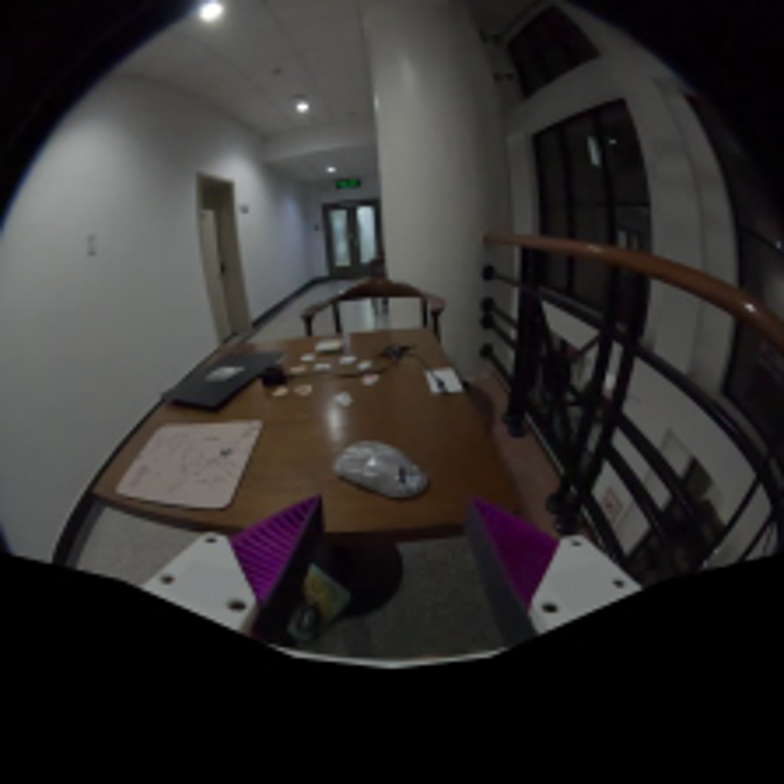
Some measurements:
**What width must the gripper clear to close on the grey computer mouse? I need it in cm. A rough figure will do. Format: JSON**
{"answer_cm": 6}

**In three-dimensional space, how far apart are the long wooden table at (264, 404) and the grey computer mouse at (379, 467)? I need it in cm. A rough figure will do. Format: JSON**
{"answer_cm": 33}

**Camera distance of the long wooden table? I need it in cm. A rough figure will do. Format: JSON**
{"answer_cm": 59}

